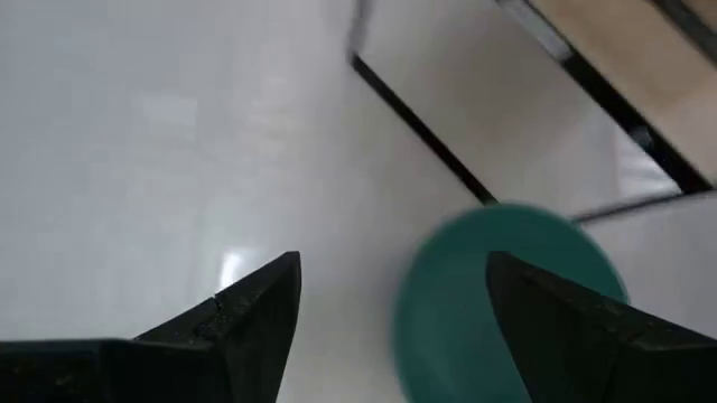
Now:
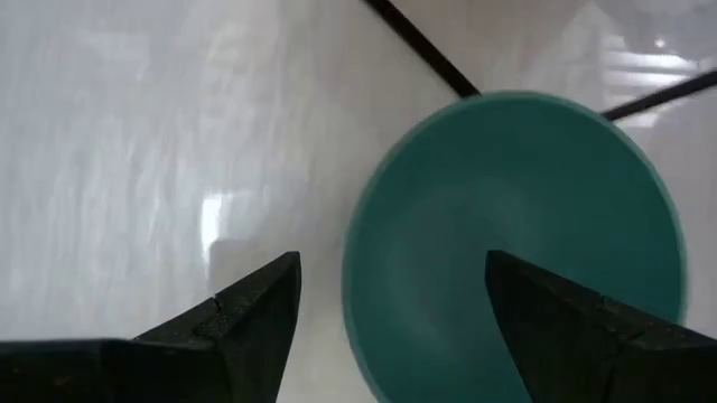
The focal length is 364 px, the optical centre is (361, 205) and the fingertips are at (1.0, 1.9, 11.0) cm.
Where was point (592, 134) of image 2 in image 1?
[570, 241]
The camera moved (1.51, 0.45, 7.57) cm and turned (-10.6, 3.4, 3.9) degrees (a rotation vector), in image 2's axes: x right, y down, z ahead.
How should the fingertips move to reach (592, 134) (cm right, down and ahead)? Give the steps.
In image 1: (570, 241)
Lens distortion: small
Without the rotation = (570, 241) rotated by (10.6, -3.4, -3.9) degrees = (542, 160)
Shift in x = 542 − 592 = -50 px
Pixels from centre = 542 − 361 = 181 px
Depth = (focal length × move right − pixels from centre × move ahead) / shift = (364 × 1.51 − 181 × 7.57) / (-50) = (549.64 − 1370.17) / (-50) = -820.53 / (-50) = 16.4 cm
Right of the camera = (x − centre x) × depth / focal length = (592 − 361) × 16.4 / 364 = 10.4 cm
Down from the camera = (y − centre y) × depth / focal length = (134 − 205) × 16.4 / 364 = -3.2 cm
From the fingertips = (right, down, depth) − fingertips = (10.4, -3.2, 16.4) − (1.0, 1.9, 11.0) = (9.4, -5.1, 5.4) cm
Would closing now pinch that exact spot? no
